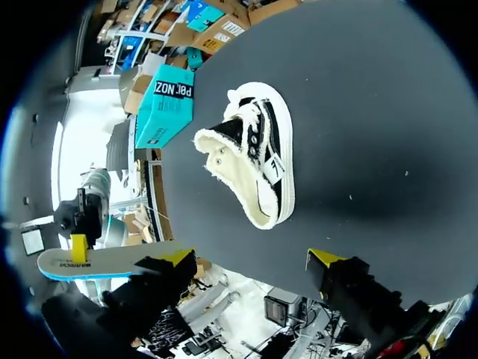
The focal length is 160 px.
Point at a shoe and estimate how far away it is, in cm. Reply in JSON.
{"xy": [254, 157], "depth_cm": 19.5}
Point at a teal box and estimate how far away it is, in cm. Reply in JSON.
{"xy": [166, 105], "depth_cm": 37.8}
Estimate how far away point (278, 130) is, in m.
0.228
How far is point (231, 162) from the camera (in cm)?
25.4
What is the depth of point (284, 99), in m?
0.244
